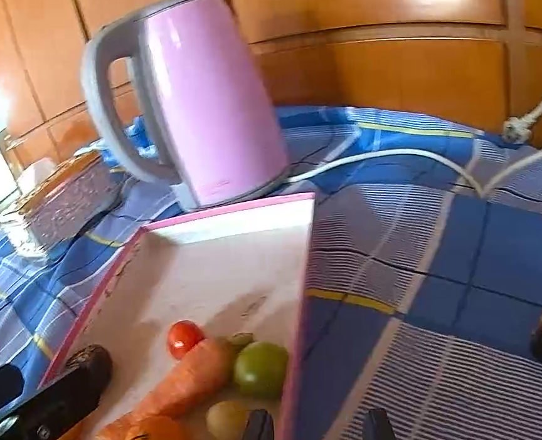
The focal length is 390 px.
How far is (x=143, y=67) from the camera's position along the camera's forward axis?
353 millimetres

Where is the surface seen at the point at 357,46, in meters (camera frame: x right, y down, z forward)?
(0.104, -0.238, 0.470)

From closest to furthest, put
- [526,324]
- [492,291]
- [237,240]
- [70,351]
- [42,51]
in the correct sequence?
[526,324]
[492,291]
[70,351]
[237,240]
[42,51]

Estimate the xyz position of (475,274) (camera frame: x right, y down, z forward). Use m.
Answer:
(0.150, 0.035, 0.254)

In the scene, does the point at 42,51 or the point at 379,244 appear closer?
the point at 379,244

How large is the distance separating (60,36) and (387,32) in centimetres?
74.9

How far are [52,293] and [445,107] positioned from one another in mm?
526

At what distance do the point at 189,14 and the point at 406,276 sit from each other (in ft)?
1.040

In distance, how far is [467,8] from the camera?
14.39 inches

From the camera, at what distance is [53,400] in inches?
4.31

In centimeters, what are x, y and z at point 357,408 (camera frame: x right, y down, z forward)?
(4.6, 10.1, 18.5)

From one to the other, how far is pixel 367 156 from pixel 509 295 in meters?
0.256

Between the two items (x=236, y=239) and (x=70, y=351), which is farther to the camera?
(x=236, y=239)

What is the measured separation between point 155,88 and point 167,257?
0.566ft

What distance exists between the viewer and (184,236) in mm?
388

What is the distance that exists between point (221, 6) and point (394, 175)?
25.6 centimetres

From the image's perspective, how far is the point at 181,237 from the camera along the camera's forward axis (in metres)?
0.389

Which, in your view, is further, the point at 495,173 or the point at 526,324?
the point at 495,173

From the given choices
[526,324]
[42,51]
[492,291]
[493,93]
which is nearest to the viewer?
[526,324]

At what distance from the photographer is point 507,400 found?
165 millimetres

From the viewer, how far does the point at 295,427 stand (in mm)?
184

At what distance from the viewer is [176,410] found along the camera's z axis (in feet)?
0.642

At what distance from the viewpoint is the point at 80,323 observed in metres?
0.285
